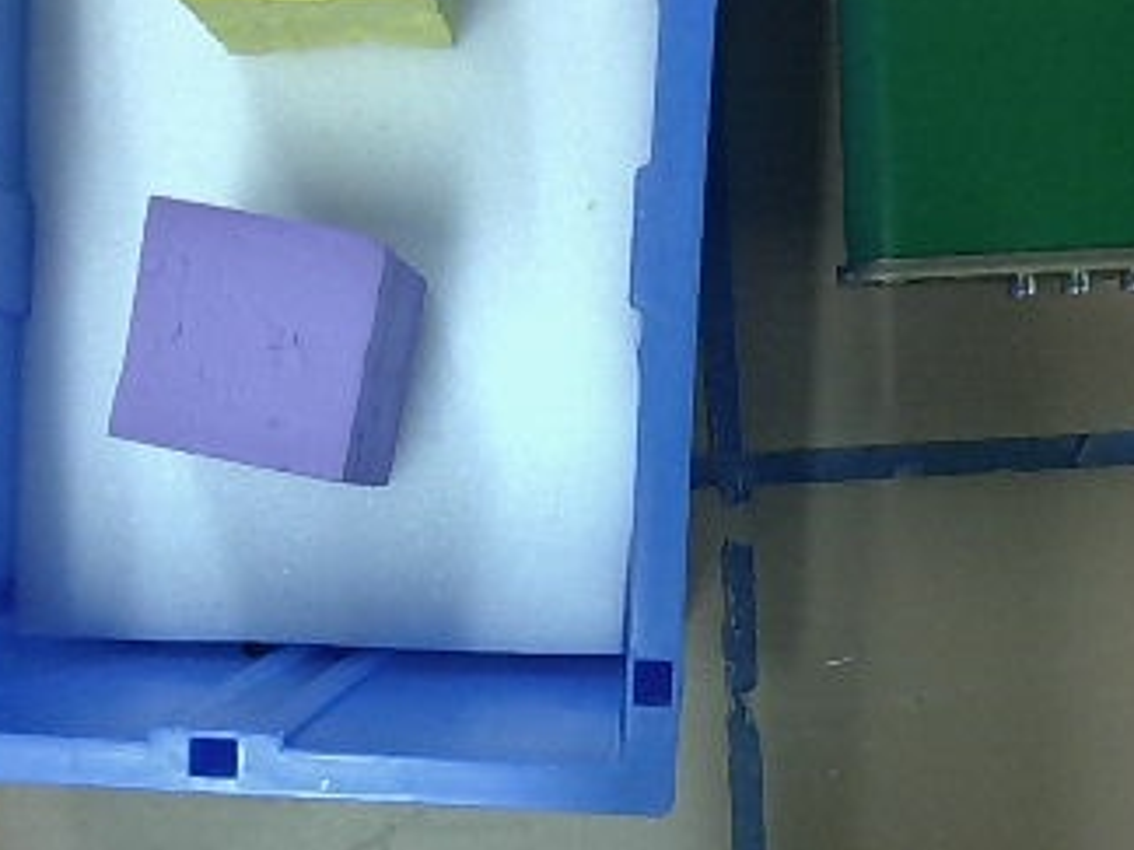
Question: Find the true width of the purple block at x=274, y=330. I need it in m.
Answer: 0.070 metres

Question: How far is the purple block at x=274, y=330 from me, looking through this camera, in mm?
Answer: 390 millimetres

